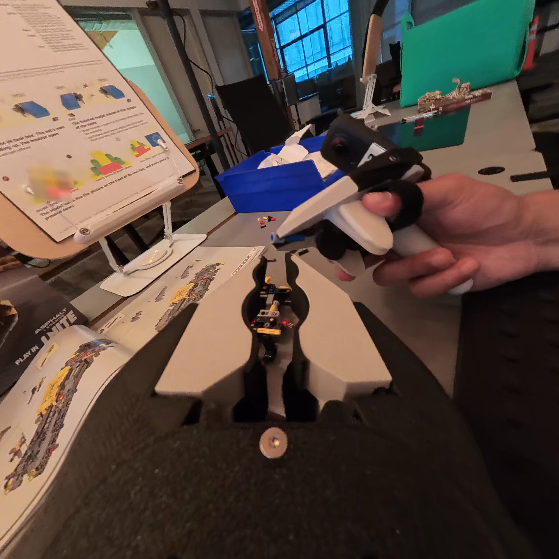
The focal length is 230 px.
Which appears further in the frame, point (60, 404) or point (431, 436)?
point (60, 404)

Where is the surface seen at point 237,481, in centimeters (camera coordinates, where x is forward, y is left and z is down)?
(4.4, 0.8, 3.8)

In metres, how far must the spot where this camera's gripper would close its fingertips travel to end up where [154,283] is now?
0.386

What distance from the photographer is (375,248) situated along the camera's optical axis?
0.152 m

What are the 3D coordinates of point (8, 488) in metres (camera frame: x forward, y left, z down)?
(0.215, 0.249, 0.192)

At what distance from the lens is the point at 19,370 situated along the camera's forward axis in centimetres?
34.1

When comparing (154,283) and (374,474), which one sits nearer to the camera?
(374,474)

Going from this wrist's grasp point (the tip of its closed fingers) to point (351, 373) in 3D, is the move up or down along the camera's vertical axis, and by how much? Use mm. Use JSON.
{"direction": "down", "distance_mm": 42}

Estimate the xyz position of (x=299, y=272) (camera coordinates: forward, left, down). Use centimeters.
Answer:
(11.6, -1.0, -0.4)

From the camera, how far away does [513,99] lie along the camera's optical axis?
27.12 inches

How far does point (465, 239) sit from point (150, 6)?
0.875 m

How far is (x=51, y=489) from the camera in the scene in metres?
0.198

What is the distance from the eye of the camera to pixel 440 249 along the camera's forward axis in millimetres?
171

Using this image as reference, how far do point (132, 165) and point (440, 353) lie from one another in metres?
0.540

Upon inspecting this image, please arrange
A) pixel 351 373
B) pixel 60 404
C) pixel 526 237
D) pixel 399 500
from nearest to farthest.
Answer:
pixel 399 500, pixel 351 373, pixel 526 237, pixel 60 404

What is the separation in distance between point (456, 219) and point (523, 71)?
3.238 metres

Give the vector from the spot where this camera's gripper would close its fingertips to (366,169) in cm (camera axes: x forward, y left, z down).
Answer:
(0.8, -5.9, -6.1)

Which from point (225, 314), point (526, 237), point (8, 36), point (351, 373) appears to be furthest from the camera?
point (8, 36)

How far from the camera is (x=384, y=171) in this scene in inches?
6.57

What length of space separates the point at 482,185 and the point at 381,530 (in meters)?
0.206

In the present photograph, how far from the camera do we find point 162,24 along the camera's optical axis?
11.507 feet

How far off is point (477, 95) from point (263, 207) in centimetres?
84.8

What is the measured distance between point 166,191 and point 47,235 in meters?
0.190

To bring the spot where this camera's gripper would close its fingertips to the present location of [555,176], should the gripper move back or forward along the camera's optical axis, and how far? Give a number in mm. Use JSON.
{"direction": "forward", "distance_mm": 494}

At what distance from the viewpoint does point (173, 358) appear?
7.2 centimetres

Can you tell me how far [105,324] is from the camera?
385 mm
